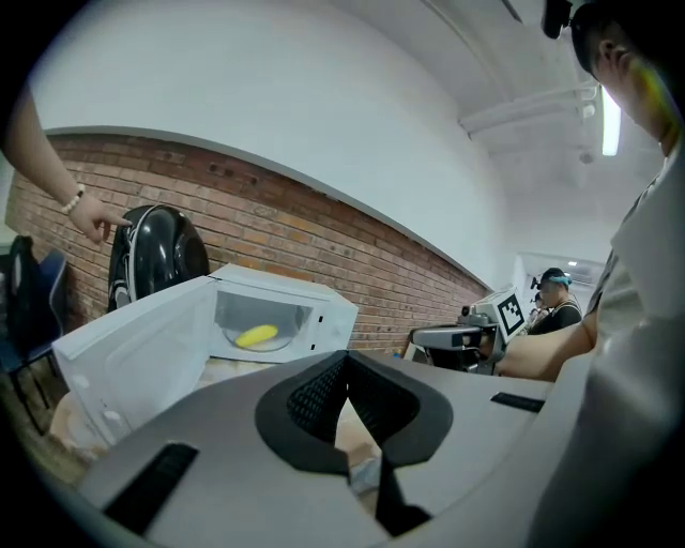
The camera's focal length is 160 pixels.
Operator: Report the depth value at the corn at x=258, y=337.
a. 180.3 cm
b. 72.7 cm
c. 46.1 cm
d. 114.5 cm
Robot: c.
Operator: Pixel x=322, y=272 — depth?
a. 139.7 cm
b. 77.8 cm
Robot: b.
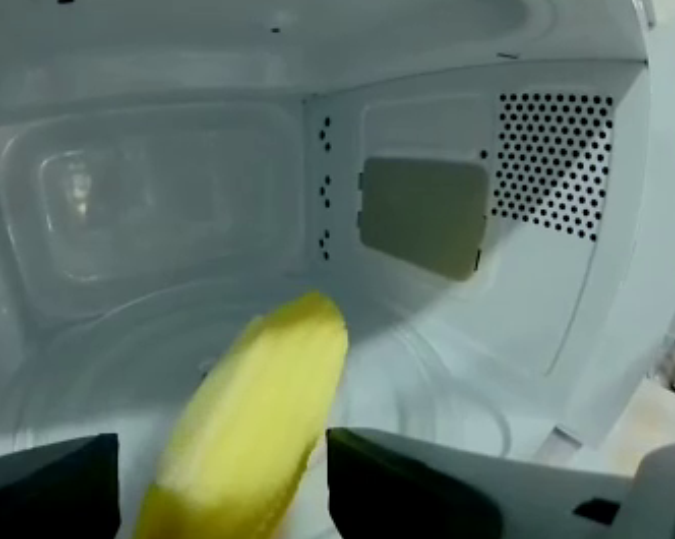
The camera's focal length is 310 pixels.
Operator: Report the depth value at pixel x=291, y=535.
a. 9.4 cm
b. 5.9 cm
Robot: a.
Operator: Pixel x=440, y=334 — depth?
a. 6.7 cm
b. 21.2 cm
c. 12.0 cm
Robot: b.
